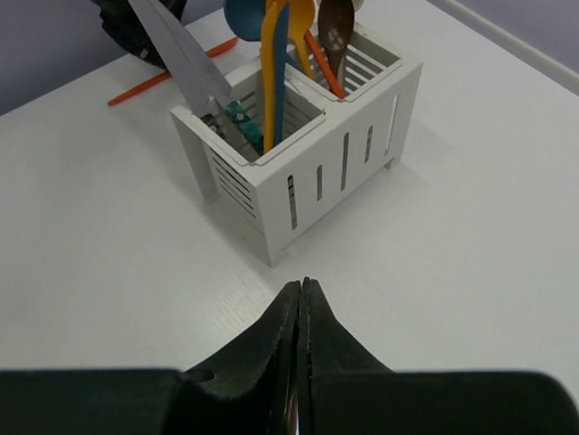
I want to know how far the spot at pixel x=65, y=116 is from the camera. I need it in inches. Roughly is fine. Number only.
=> 22
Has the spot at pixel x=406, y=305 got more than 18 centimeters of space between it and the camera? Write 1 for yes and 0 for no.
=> 1
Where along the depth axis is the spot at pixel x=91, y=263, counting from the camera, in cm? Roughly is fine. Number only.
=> 44
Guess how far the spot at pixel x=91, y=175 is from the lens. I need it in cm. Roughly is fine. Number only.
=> 50
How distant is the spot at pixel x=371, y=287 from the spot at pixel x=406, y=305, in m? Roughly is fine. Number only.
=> 0.04
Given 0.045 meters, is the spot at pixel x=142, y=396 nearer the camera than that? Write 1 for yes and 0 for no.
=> 1
